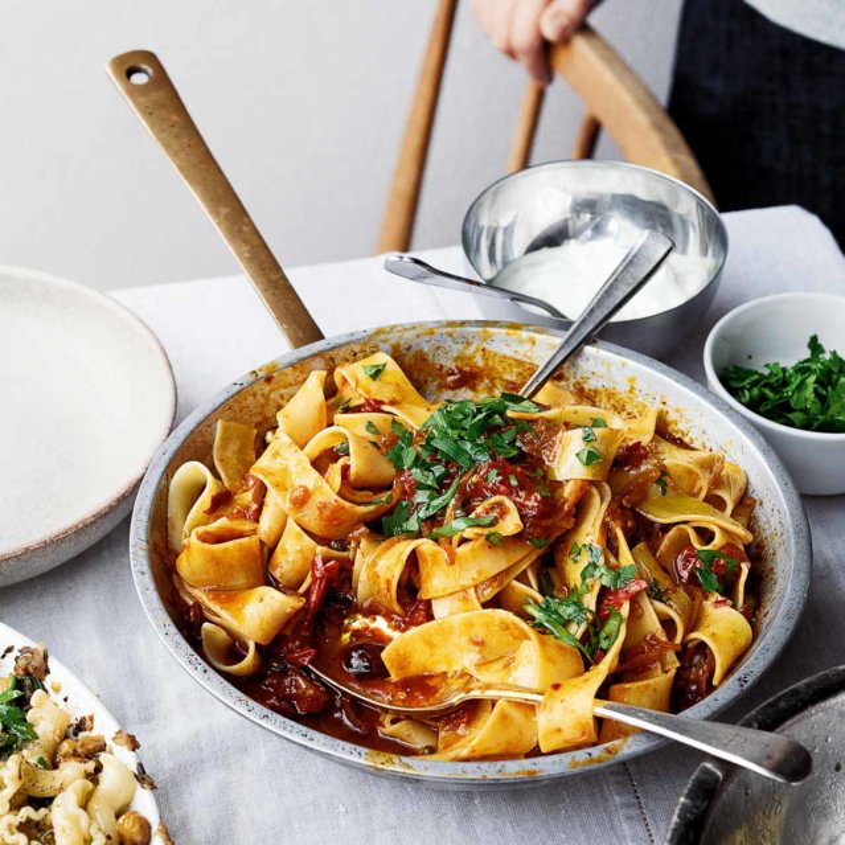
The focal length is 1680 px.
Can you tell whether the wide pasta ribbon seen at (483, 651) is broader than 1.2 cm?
yes
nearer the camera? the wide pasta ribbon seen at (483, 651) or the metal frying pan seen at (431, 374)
the wide pasta ribbon
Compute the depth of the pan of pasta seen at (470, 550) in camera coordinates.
I'd estimate 70.0 cm.
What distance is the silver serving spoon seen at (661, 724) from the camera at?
Around 61.2 cm.
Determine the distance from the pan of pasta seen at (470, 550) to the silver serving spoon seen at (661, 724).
Estimated: 12.4 cm.
